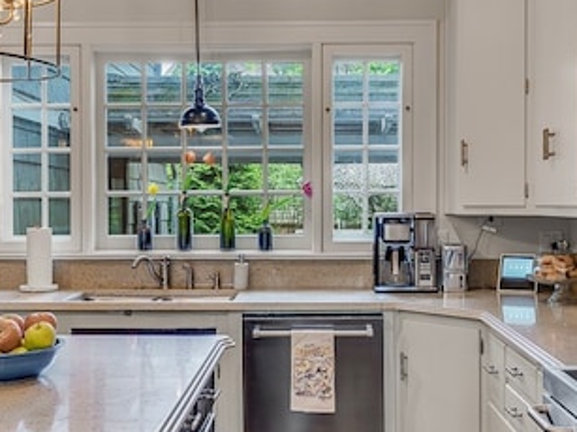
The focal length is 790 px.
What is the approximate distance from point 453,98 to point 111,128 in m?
1.72

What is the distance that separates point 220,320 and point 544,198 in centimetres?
142

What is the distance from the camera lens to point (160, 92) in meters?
4.03

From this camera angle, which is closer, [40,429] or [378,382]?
[40,429]

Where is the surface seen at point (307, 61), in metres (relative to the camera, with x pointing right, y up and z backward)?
(0.10, 0.78, -3.97)

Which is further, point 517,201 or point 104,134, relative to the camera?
point 104,134

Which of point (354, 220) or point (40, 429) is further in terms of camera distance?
point (354, 220)

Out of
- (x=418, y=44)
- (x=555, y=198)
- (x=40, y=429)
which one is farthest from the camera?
(x=418, y=44)

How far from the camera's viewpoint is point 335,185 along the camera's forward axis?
3.93 metres

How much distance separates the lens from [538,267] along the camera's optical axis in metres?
3.26

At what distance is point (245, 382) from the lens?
331 centimetres

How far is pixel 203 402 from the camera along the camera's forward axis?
2.19m

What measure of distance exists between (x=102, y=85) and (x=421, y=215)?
174 centimetres

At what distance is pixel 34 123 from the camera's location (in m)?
3.98

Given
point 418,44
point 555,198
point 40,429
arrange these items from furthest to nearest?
point 418,44 → point 555,198 → point 40,429

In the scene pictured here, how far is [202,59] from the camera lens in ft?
13.2

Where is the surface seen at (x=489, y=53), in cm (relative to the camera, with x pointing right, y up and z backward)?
(87, 70, -338)

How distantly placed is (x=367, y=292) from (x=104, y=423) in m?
2.29

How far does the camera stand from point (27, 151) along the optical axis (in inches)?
156

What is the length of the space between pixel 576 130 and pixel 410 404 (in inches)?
50.8

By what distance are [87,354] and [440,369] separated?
147cm

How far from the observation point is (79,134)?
3.92 metres

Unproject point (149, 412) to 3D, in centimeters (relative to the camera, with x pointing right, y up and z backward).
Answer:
(-28, -40, -162)
